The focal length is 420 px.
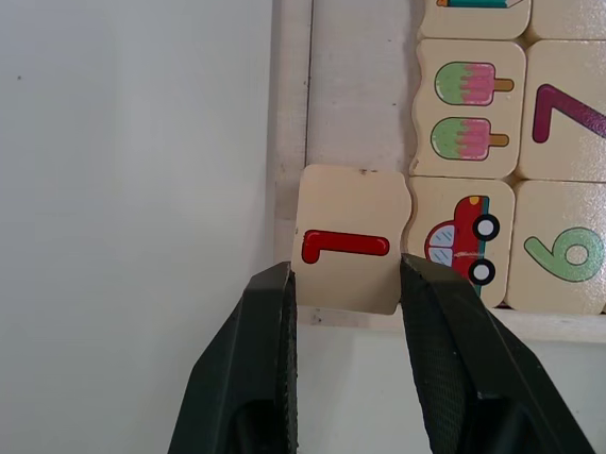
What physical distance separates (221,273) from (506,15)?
0.102m

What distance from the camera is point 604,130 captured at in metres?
0.106

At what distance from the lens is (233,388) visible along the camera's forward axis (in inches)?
2.40

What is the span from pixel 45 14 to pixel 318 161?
8.6 cm

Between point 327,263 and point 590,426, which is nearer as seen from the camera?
point 327,263

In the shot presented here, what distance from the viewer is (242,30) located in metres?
0.112

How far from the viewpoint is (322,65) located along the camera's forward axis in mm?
111

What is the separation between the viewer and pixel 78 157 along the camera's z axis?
118 mm

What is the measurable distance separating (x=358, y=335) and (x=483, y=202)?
50 mm

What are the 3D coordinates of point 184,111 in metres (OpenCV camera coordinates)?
(-0.033, -0.032, 0.116)

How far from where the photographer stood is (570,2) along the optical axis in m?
0.104

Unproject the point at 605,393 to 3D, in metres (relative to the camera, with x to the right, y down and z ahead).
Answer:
(0.088, 0.048, 0.119)

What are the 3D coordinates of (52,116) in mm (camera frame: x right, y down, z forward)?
(-71, -31, 118)

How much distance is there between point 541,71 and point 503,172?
27 mm

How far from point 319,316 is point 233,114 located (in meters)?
0.061

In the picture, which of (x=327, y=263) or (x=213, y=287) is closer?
(x=327, y=263)

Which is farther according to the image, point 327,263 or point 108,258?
point 108,258

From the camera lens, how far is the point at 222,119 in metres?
0.115

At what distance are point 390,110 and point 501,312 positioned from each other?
0.063 meters

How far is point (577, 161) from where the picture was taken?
10.8cm

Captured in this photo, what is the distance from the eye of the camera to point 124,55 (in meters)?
0.115
